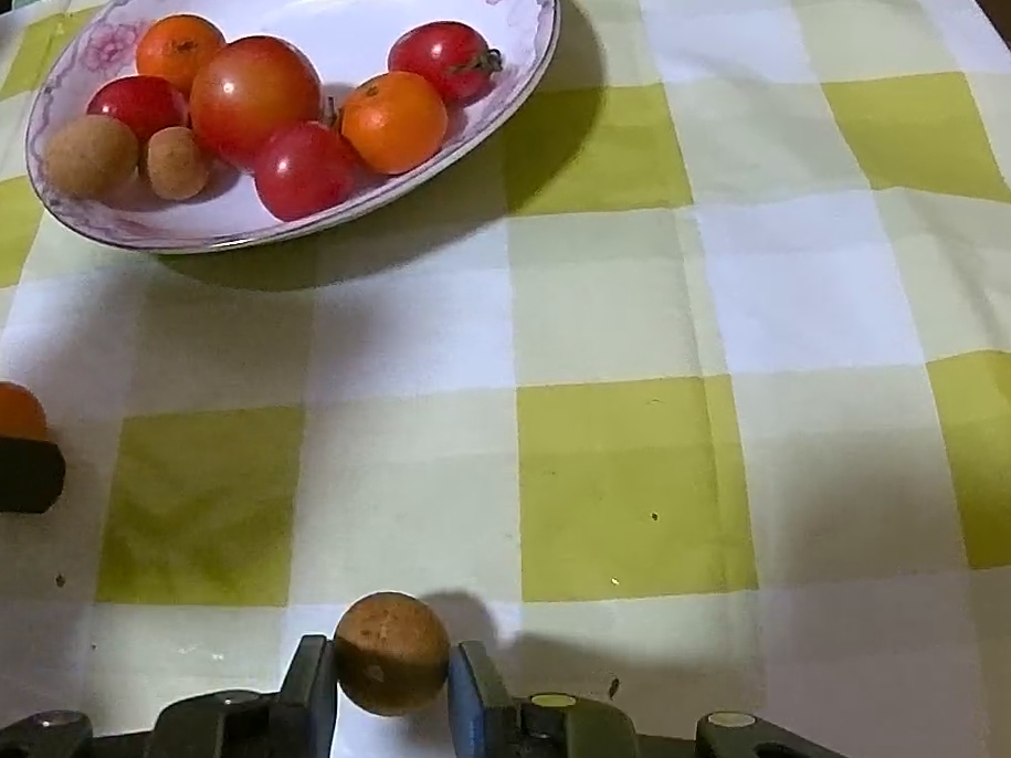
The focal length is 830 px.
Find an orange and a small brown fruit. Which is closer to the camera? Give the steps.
Orange: pixel (395, 117), depth ≈ 22.1 cm
Small brown fruit: pixel (389, 646), depth ≈ 14.4 cm
Depths: 14.4 < 22.1
Closer: small brown fruit
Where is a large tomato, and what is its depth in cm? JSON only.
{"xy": [254, 87], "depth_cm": 22.1}
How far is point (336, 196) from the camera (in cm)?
22.2
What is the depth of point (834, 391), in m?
0.191
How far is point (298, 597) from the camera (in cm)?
20.4
